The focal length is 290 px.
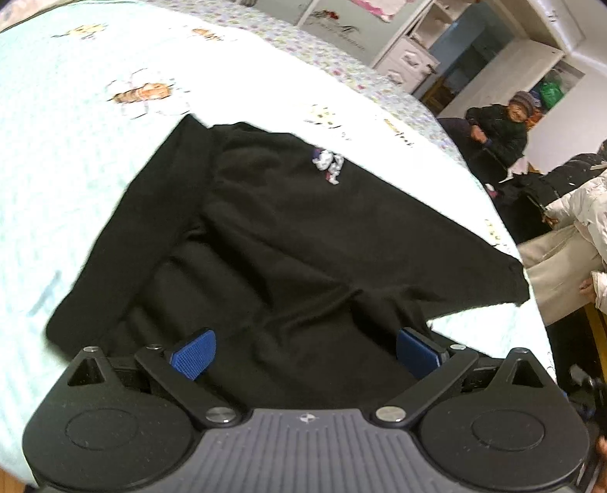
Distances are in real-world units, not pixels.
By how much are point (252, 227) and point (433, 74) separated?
107.14 inches

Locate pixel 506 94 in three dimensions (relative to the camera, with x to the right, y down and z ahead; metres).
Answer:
(2.005, -1.556, 2.087)

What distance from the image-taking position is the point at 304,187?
348 mm

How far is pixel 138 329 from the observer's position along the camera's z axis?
0.159 metres

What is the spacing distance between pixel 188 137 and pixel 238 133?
2.46 inches

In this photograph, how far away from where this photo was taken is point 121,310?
6.20 inches

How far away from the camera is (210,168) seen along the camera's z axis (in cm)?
27.0

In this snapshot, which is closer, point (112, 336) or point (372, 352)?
point (112, 336)

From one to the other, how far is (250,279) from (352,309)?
3.96 inches

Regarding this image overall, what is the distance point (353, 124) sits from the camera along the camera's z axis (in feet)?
1.991

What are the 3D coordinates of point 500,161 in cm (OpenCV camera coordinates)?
(136.1, -61.2, 162.6)

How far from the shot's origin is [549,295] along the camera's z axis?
726mm

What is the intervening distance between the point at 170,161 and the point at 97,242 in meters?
0.101

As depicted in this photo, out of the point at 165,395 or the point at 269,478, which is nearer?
the point at 269,478

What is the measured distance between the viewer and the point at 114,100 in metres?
0.286

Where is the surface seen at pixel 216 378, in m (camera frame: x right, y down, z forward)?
(-0.056, 0.084, 0.167)

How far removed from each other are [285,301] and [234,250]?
59mm

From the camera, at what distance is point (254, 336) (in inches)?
8.28

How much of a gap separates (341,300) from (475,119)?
7.296ft

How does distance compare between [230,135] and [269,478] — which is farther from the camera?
[230,135]

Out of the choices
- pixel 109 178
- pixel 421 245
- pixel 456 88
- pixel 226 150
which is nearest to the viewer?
pixel 109 178

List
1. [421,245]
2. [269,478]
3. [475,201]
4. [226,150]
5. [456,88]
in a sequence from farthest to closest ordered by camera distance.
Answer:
[456,88]
[475,201]
[421,245]
[226,150]
[269,478]

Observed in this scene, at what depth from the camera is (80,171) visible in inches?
8.32
